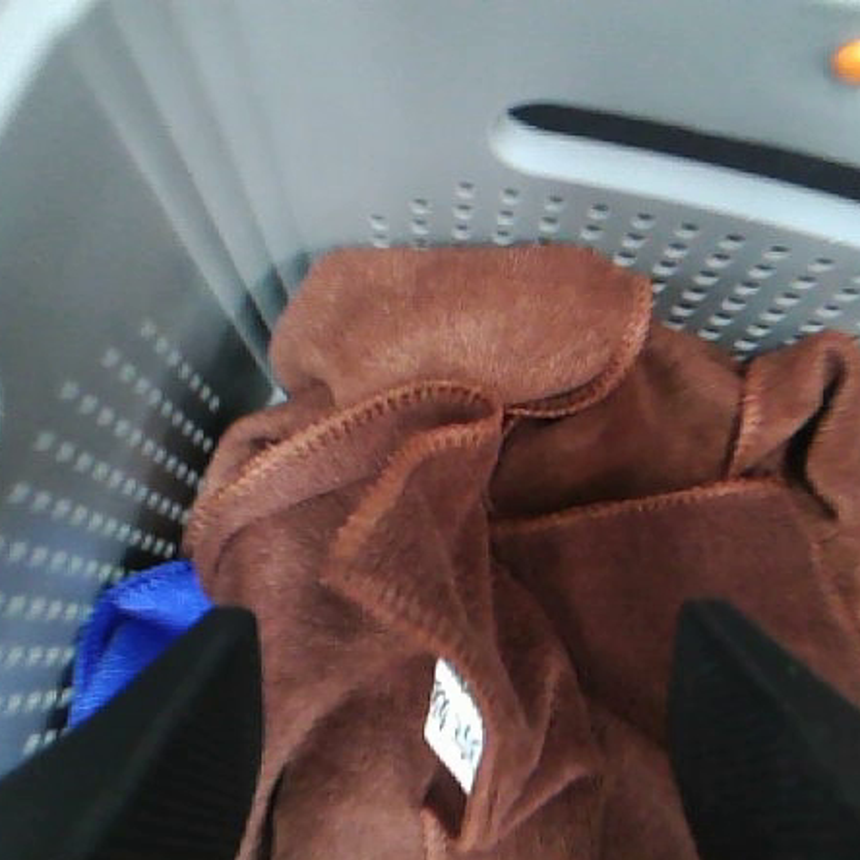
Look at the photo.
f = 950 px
To slip past the grey basket at [155, 173] without contact, should the gripper travel along the right or left part of the frame?
=> right
Taking x to grow rightward, would the offset dx = x_centre - x_object for the grey basket at [155, 173] be positive or negative?
=> positive
